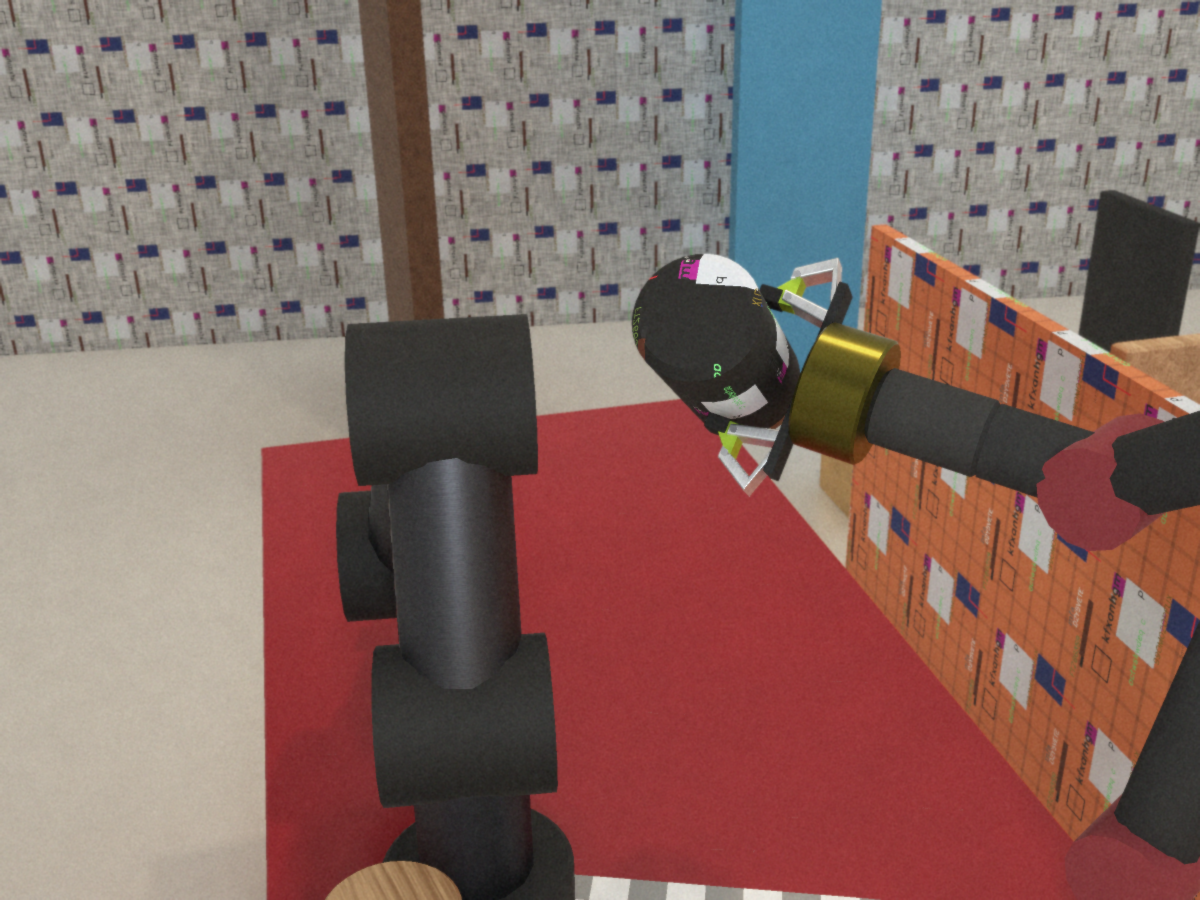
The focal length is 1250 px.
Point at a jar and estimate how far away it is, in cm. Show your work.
Pixel: (716, 341)
Endpoints: (662, 379), (773, 317)
Size in the image = sqrt((773 - 662)**2 + (379 - 317)**2) = 127 px
Actual size ~ 7.2 cm
Depth = focal length * actual size / size in the image = 1250 * 7.2 / 127 = 70.9 cm
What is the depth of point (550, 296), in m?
3.666
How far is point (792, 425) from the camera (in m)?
0.731
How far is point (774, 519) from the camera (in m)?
1.330
